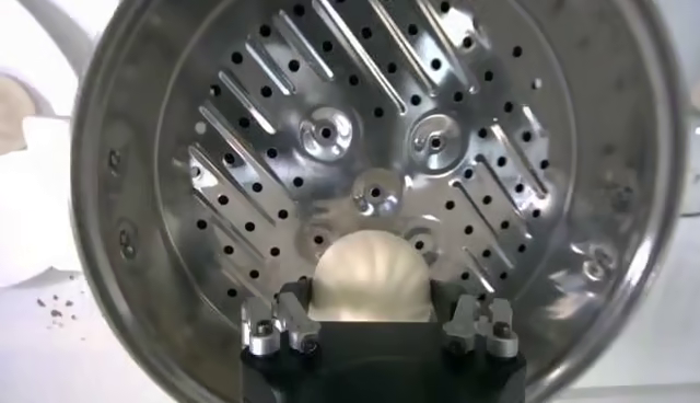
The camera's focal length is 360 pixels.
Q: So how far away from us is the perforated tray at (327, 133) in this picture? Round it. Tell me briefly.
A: Roughly 23 cm from the viewpoint.
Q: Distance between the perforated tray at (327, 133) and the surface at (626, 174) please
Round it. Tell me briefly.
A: approx 18 cm
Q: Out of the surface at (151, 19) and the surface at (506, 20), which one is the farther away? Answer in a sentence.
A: The surface at (506, 20) is further away.
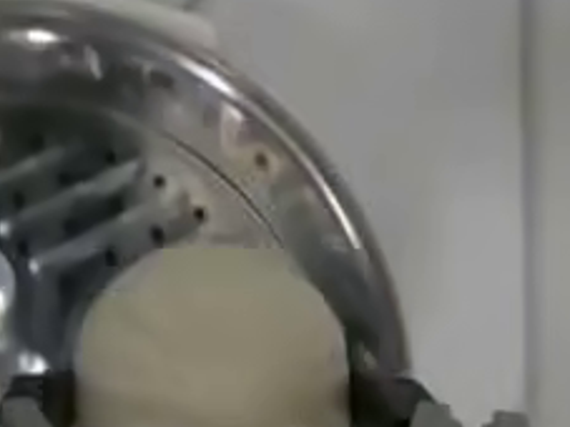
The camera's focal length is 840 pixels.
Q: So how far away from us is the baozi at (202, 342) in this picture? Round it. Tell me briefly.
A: Roughly 22 cm from the viewpoint.
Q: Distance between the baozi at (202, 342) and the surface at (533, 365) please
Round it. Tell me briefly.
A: approx 42 cm
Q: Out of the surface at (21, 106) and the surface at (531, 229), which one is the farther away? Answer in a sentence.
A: The surface at (531, 229) is further away.
